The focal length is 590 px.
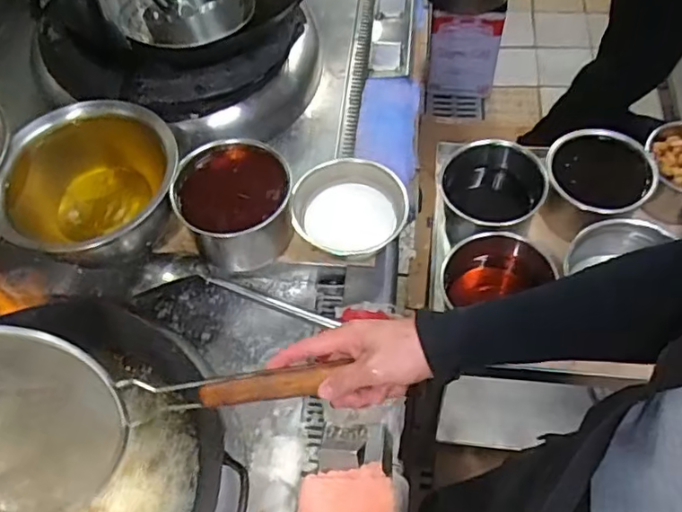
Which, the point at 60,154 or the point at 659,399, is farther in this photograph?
the point at 60,154

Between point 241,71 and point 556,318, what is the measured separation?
0.72 m

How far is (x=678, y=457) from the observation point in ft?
0.97

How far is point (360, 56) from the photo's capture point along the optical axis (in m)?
1.19

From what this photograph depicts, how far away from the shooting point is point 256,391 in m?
0.58

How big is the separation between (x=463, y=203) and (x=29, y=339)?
2.223 ft

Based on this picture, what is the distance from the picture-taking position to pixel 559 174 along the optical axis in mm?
869

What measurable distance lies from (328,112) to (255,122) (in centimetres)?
14.5

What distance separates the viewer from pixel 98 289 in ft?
3.17

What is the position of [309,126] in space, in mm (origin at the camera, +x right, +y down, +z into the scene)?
(-61, -249, 1125)

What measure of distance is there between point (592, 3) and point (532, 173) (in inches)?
67.54

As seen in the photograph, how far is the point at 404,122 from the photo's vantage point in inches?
41.10

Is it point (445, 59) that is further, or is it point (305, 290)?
point (445, 59)

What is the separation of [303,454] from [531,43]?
183.4 cm

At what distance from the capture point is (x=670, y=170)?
87.9 centimetres

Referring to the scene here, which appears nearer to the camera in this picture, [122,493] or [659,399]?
[659,399]

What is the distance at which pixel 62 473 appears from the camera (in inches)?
25.76

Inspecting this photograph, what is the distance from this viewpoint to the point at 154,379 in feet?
2.43

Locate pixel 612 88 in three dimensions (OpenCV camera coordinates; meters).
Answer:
(0.676, -0.417, 1.462)

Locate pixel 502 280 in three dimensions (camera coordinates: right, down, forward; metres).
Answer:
(0.237, 0.036, 0.865)

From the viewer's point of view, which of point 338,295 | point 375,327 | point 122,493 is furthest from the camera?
point 338,295

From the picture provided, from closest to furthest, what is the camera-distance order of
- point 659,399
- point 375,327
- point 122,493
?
point 659,399 < point 375,327 < point 122,493

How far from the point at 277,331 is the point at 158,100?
43.7 cm
